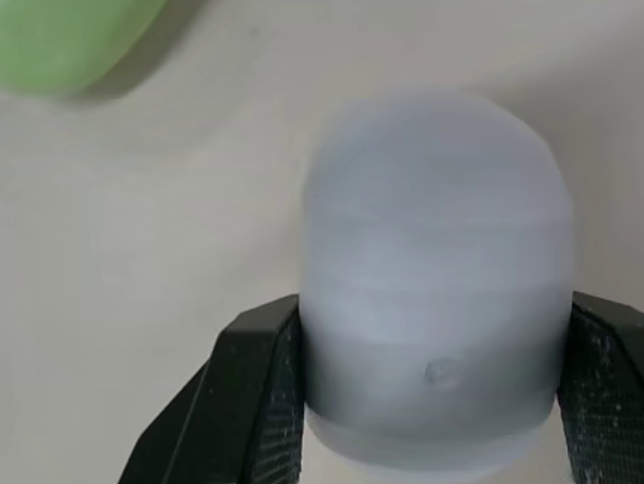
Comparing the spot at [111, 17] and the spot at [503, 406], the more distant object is the spot at [111, 17].
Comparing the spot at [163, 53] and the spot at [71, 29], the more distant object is the spot at [163, 53].
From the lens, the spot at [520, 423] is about 80 millimetres away.
